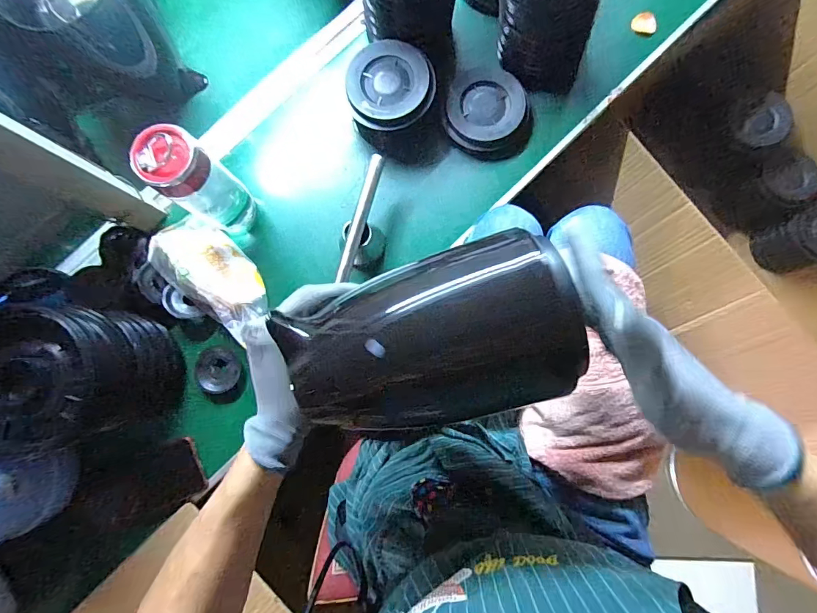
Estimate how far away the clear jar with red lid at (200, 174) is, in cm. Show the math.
Endpoints: (137, 134), (252, 227)
True size ≈ 18.0 cm
Size in the image = √((252 − 137)² + (227 − 134)²) = 148 px
Focal length ≈ 410 px
Depth = focal length × true size / size in the image = 410 × 18.0 / 148 = 49.9 cm
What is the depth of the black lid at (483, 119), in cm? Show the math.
Endpoints: (488, 66), (488, 161)
True size ≈ 13.3 cm
Size in the image = 161 − 66 = 95 px
Depth = focal length × true size / size in the image = 410 × 13.3 / 95 = 57.4 cm
